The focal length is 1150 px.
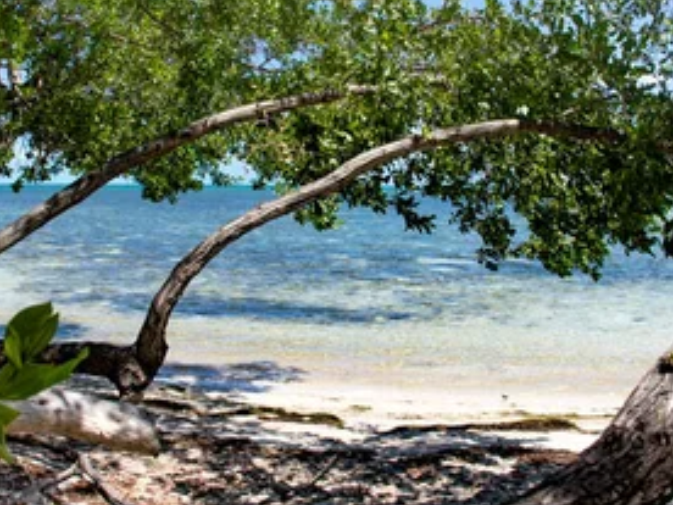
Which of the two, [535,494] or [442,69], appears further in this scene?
[442,69]

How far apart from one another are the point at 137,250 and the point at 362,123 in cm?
3954

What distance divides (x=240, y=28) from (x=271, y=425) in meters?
3.44

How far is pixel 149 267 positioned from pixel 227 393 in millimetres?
25493

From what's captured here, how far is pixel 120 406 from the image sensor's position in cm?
370

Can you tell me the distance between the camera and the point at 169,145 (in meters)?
7.00

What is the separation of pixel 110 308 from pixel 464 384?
12.5 m

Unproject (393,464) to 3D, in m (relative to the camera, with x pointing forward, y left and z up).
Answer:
(8.32, -0.41, -1.52)

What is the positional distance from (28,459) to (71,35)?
292cm

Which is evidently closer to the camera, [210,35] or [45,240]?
[210,35]

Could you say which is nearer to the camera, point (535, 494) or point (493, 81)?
point (535, 494)

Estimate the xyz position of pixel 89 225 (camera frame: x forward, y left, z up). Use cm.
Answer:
(6363, 1367, 150)

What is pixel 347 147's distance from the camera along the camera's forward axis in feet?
26.5

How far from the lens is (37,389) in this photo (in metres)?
2.19

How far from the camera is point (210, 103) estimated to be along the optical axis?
27.9 ft

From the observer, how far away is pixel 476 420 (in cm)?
1090

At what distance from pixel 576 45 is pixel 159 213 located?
72.1 m

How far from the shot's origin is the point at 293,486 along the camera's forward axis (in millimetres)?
7769

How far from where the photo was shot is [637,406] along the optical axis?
2.55 m

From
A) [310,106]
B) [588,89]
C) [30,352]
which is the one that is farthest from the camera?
[310,106]

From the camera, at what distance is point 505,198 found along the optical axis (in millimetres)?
8317

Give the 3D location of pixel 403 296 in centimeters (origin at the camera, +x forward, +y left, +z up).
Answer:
(2888, -168, -109)

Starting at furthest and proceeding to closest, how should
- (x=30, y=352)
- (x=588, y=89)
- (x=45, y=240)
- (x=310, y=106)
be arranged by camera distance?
(x=45, y=240)
(x=310, y=106)
(x=588, y=89)
(x=30, y=352)
